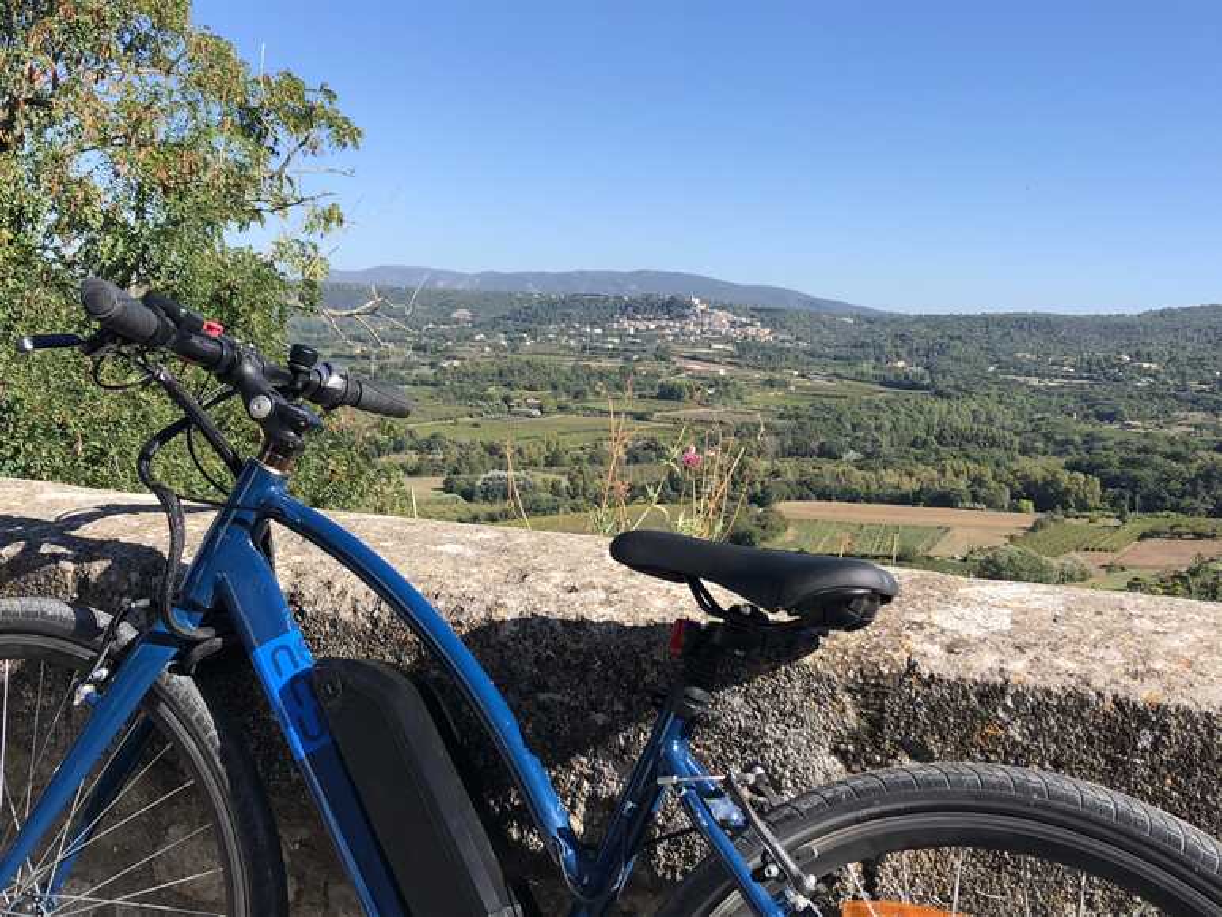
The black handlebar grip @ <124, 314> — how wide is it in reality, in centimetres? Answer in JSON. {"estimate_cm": 3.4}
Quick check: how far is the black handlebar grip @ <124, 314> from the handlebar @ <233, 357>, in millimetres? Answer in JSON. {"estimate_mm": 106}
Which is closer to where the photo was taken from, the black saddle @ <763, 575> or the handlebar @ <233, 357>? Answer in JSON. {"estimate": "black saddle"}
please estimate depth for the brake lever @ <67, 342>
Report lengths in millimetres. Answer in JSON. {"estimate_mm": 1381}
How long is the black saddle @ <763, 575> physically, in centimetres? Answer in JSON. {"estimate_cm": 23.0}
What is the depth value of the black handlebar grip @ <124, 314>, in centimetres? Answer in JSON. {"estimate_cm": 130.7}
